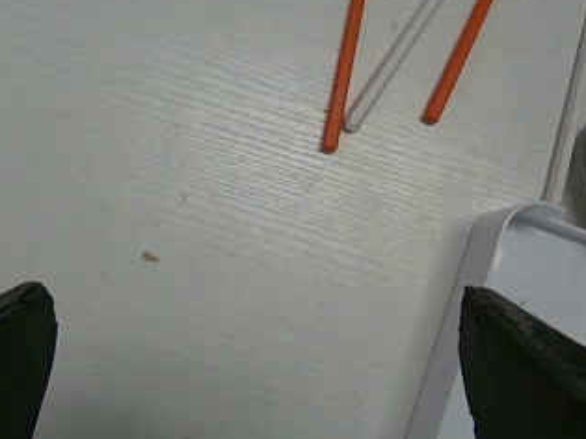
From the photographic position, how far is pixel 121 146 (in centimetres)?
31.8

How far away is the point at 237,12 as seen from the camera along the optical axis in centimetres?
32.9

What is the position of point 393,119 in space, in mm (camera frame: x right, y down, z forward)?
(46, -45, 333)

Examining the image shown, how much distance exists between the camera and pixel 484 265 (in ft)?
1.020

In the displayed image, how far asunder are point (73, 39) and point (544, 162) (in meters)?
0.221

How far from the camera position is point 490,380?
0.128m

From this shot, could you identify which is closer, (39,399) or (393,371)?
(39,399)

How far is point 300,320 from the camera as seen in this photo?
0.321m

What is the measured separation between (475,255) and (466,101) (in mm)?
72

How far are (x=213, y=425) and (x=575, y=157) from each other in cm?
20.5

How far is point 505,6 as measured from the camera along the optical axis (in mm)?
344

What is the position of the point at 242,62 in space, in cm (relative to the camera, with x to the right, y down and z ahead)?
(-2.3, -7.0, 32.7)

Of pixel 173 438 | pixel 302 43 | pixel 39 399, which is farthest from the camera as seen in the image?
pixel 302 43

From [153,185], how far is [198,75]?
0.173 feet

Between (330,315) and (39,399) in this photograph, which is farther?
(330,315)

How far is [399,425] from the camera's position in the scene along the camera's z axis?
322 mm

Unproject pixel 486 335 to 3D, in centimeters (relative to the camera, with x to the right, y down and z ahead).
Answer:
(3.4, 2.0, 12.9)

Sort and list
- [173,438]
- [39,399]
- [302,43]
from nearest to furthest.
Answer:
[39,399], [173,438], [302,43]

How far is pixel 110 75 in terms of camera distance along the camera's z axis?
32.0 cm

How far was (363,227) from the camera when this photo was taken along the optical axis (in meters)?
0.328

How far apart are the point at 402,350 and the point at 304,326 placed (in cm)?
4.5

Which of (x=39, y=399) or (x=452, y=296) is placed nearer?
(x=39, y=399)

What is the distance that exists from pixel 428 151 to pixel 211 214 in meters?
0.103
